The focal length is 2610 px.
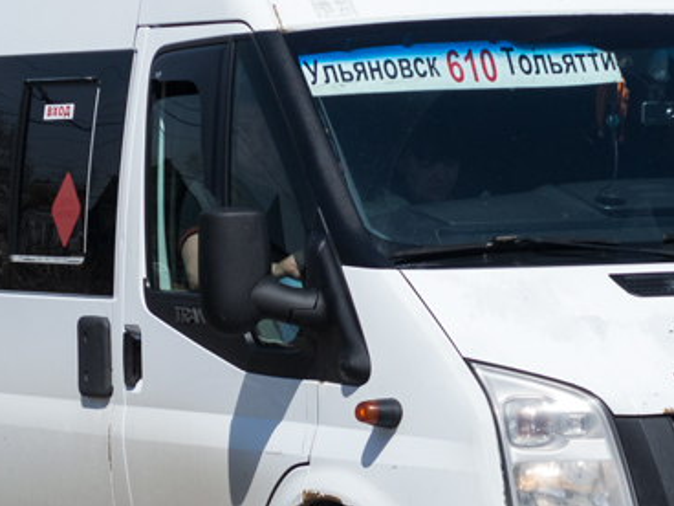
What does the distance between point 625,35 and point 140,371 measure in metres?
1.54

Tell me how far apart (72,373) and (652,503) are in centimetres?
204

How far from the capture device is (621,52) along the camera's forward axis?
6.70 metres

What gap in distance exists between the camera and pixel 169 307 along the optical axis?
682 cm

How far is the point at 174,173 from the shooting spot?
6.91 metres

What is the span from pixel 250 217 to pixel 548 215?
2.36ft

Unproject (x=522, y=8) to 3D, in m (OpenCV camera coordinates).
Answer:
(0.48, -0.63, 6.69)

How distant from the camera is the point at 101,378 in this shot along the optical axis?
23.0ft

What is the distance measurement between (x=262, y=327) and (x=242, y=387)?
0.17m

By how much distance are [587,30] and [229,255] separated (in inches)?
45.9

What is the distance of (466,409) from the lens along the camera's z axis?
579 centimetres

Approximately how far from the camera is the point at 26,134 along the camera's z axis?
7522 millimetres

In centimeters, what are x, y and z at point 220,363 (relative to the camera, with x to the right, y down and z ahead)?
(-29, 28, 662)

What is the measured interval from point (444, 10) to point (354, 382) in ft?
3.54

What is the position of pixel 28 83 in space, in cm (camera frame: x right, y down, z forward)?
(-89, -49, 756)

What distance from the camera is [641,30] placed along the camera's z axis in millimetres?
6753

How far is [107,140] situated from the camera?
7.17 meters

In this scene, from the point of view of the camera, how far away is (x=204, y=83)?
6825mm
